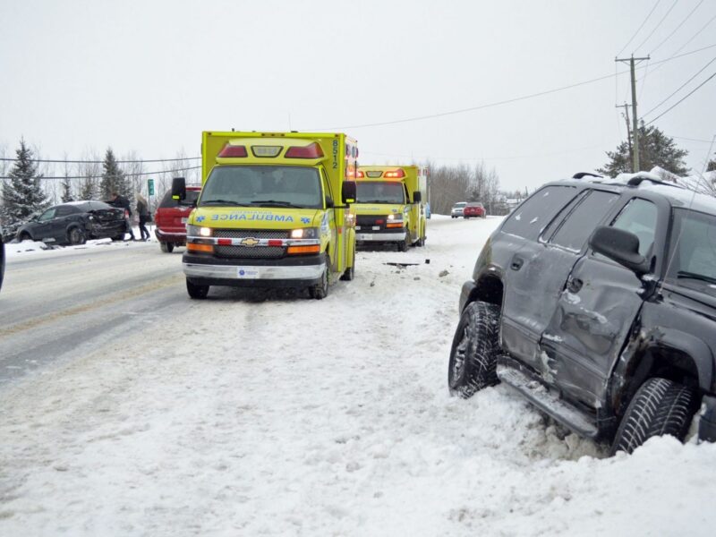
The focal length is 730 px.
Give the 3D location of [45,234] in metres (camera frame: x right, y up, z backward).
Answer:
(-11.40, 1.22, -26.53)

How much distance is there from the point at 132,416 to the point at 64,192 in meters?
71.6

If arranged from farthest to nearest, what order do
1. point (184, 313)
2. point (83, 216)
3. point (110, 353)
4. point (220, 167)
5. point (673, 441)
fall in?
point (83, 216), point (220, 167), point (184, 313), point (110, 353), point (673, 441)

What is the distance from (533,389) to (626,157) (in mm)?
66484

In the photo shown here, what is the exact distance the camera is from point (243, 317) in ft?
31.3

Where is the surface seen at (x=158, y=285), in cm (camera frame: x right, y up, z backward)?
(-352, -31, -1288)

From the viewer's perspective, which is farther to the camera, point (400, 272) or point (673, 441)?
point (400, 272)

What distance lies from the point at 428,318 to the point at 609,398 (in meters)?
5.86

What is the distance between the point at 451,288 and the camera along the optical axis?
12828 millimetres

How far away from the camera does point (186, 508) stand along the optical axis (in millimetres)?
3572

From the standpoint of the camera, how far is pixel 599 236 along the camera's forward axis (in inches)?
151

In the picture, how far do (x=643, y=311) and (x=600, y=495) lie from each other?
998mm

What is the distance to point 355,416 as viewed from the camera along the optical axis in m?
5.14

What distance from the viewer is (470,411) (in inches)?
198

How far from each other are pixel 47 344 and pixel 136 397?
8.26 feet

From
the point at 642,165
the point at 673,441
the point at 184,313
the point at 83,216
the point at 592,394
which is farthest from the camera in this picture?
the point at 642,165

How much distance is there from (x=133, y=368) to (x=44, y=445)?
210 centimetres

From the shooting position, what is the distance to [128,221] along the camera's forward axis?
2888cm

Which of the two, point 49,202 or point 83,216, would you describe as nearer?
point 83,216

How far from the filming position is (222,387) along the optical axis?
5926 millimetres

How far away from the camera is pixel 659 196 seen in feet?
13.5

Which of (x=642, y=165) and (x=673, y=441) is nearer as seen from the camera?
(x=673, y=441)

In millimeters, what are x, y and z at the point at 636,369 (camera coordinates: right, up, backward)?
(1352, -488, -3529)
